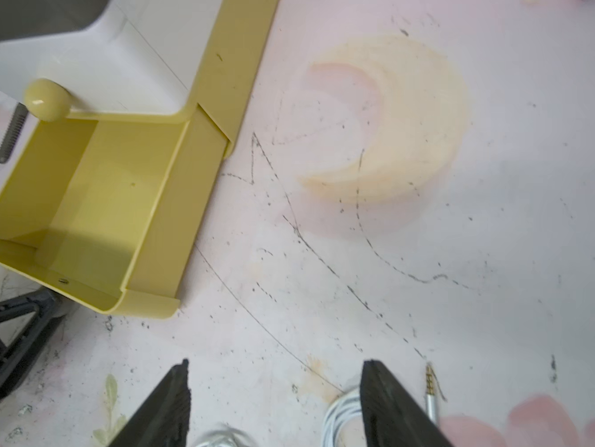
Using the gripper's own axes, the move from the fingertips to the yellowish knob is 16.5 cm to the left, 5.8 cm up and 16.1 cm forward.
